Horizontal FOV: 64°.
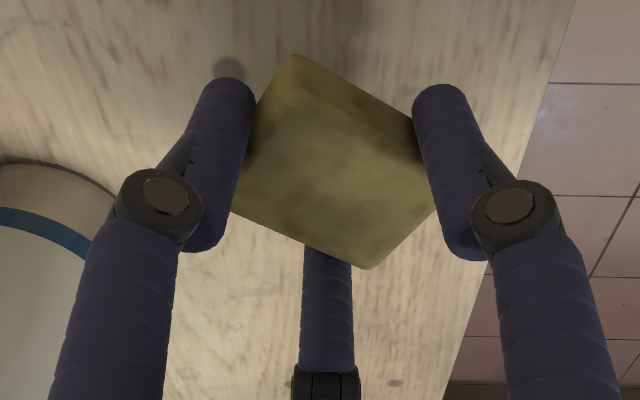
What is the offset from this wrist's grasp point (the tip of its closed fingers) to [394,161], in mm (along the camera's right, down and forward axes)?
(14, -3, -13)

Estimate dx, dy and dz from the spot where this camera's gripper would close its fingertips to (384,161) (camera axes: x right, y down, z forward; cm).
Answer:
(1.2, -0.3, -1.3)

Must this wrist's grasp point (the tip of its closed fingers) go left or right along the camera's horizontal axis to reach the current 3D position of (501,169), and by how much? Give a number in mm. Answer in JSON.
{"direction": "right", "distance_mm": 32}

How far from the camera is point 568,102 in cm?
118.5

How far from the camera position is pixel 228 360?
284mm

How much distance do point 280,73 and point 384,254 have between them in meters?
0.055

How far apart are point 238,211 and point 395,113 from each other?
46 millimetres

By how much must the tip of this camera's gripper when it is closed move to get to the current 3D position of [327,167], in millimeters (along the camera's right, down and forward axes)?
(-1, -2, -12)

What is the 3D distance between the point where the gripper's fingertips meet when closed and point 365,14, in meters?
0.058

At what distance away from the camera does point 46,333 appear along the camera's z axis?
0.155 metres

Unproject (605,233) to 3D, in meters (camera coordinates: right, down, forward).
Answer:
(0.819, 0.096, 1.460)

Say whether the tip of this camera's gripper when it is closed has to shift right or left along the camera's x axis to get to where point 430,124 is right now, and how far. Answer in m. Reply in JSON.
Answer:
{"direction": "right", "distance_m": 0.022}

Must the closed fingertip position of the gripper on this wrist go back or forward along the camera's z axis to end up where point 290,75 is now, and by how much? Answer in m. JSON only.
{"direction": "back", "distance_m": 0.018}

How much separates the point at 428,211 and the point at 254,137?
47 millimetres

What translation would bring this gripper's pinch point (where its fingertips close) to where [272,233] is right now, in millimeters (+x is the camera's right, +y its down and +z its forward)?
(-23, 20, 88)

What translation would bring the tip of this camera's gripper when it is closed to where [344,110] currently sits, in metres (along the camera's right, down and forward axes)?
(0.002, -0.014, -0.017)

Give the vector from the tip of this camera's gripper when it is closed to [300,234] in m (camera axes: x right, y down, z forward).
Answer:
(-0.008, 0.015, 0.003)

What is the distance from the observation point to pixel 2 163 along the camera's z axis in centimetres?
19.6

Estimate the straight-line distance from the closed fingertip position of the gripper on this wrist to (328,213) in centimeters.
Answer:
0.9

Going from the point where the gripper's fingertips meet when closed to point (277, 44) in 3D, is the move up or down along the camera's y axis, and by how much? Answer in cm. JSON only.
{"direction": "up", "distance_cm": 4.4}
